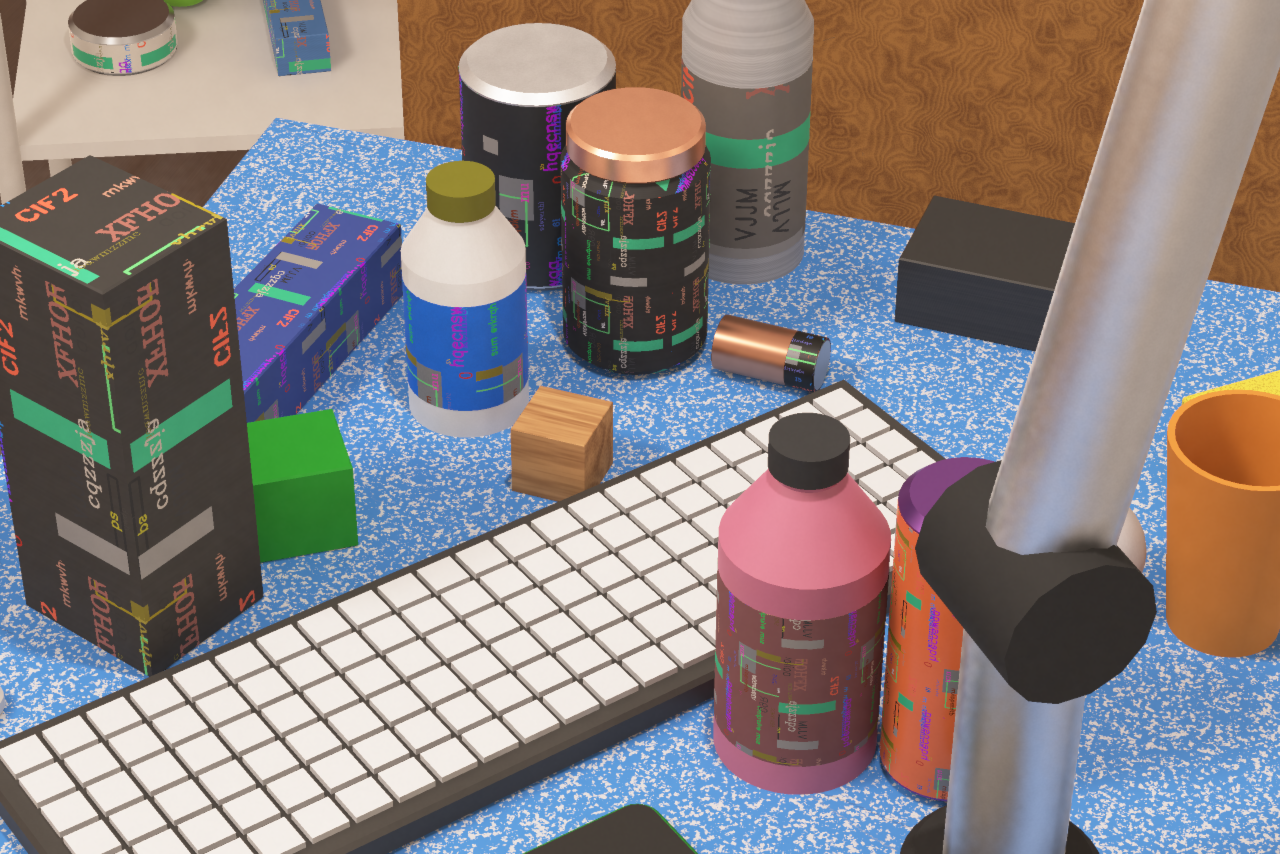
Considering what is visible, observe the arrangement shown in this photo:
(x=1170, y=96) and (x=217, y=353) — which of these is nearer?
(x=1170, y=96)

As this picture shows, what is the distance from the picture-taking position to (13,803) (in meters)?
1.10

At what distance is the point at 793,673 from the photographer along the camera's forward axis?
1.09 m

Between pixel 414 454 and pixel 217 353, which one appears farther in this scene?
pixel 414 454

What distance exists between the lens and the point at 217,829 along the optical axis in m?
1.09

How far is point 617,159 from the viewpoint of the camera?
1.28m

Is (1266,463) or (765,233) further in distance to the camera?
(765,233)

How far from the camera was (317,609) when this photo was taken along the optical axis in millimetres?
1195

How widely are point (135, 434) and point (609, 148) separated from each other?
10.90 inches

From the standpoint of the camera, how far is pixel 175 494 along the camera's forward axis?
1147mm

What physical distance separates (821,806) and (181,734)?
0.25 metres

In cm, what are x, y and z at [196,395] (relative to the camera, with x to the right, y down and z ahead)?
(-17.3, -1.2, 113.4)

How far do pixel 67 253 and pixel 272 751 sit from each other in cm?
20.7

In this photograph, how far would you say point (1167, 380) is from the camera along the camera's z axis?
91.6 cm

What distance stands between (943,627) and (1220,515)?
0.14m

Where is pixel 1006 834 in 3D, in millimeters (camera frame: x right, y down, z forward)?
(128, 142, 1014)

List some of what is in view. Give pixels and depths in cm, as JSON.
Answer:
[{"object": "cup", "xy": [1224, 522], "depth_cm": 114.5}, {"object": "keyboard", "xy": [429, 673], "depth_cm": 115.9}]

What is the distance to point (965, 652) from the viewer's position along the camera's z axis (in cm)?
98.7
